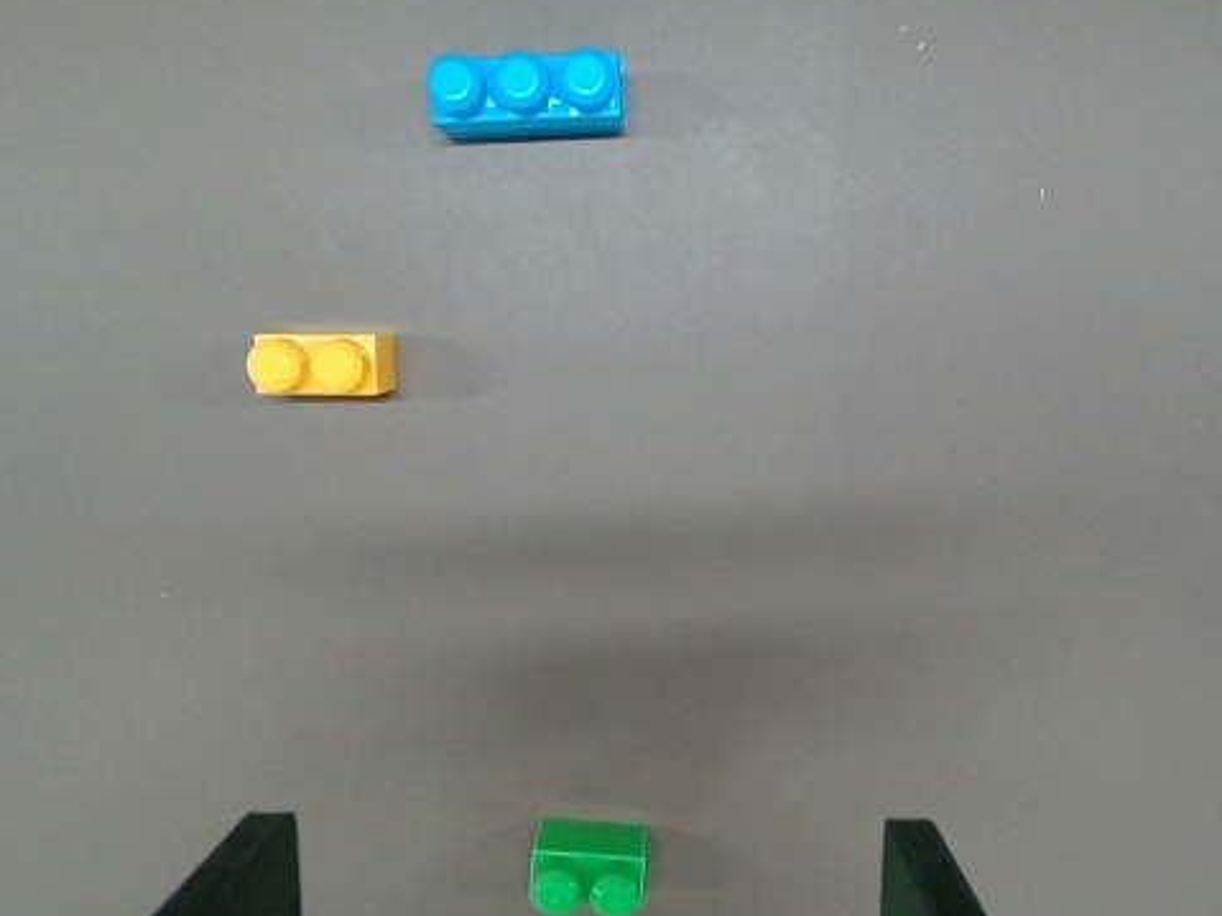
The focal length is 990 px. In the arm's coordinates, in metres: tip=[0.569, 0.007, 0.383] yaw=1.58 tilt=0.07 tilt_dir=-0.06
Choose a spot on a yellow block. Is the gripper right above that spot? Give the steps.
Yellow block: at (340, 363)
Spot straight below the gripper: (644, 462)
Gap right in the picture ≈ -0.149 m
Gap up in the picture ≈ 0.061 m
Picture right, in the arm's axes = (cos(yaw), sin(yaw)) = (cos(1.58), sin(1.58)) = (-0.009, 1.000)
Picture up, in the arm's axes = (-sin(yaw), cos(yaw)) = (-1.000, -0.009)
Move = gap right × picture right + gap up × picture up = -0.149 × (-0.009, 1.000) + 0.061 × (-1.000, -0.009) = (-0.060, -0.150) m
Goal = tip + move = (0.569, 0.007) + (-0.060, -0.150) = (0.509, -0.143) m
Distance to move = √((-0.060)² + (-0.150)²) = 0.162 m
Lined up (within 0.02 m)? 0.162 ≥ 0.02, so no
